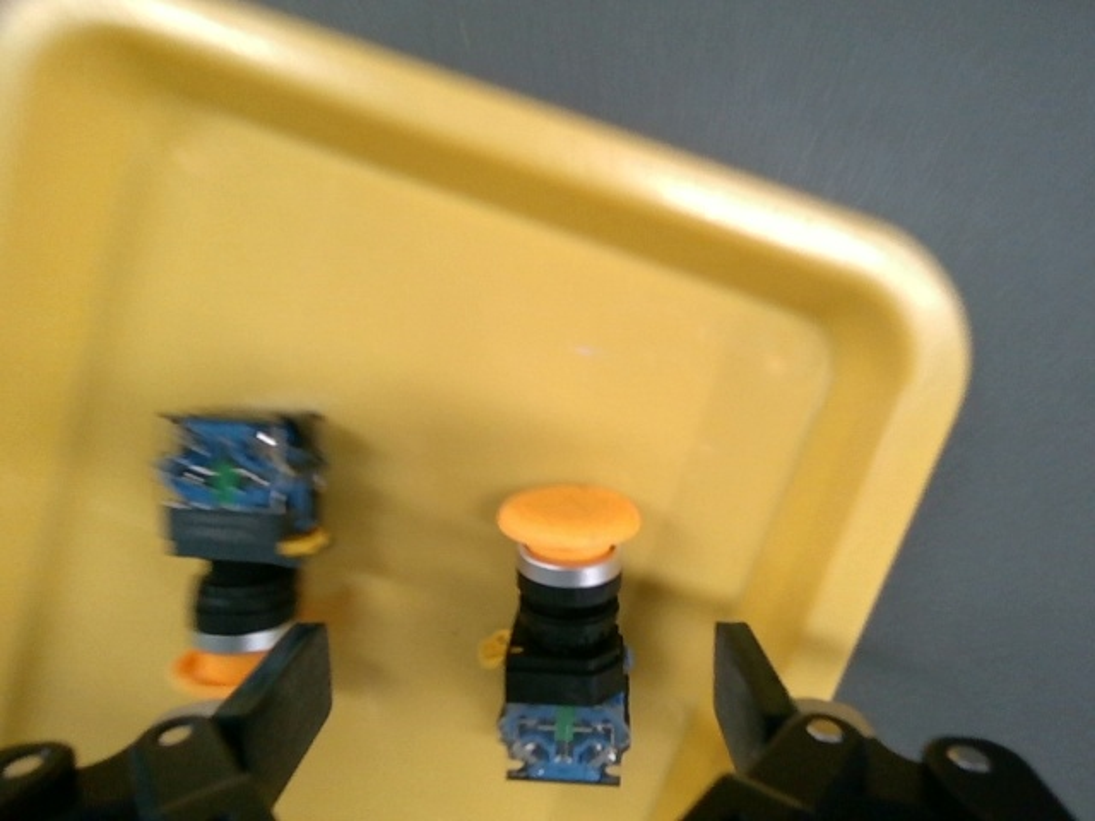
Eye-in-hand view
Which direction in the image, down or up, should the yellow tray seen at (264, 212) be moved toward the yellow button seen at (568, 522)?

Down.

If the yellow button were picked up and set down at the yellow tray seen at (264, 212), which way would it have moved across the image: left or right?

Left.

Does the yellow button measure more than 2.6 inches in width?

Nope.

